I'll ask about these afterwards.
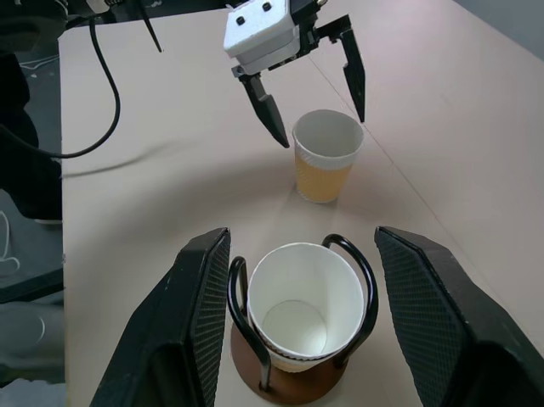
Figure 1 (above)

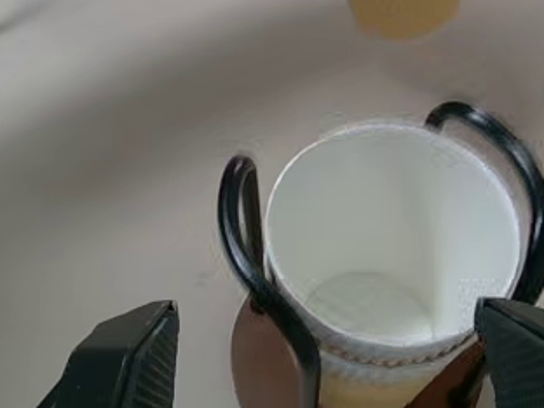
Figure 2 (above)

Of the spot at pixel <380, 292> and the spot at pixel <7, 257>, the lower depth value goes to the spot at pixel <380, 292>.
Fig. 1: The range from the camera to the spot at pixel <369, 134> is 45 centimetres.
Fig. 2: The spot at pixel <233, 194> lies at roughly 19 centimetres from the camera.
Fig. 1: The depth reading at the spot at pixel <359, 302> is 21 centimetres.
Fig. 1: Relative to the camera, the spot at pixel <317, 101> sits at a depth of 49 centimetres.
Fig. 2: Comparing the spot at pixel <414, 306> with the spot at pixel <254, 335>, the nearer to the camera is the spot at pixel <414, 306>.
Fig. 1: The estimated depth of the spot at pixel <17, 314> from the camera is 38 centimetres.
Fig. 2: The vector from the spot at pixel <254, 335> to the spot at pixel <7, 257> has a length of 12 centimetres.
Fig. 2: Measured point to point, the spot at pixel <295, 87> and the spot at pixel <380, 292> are 15 centimetres apart.
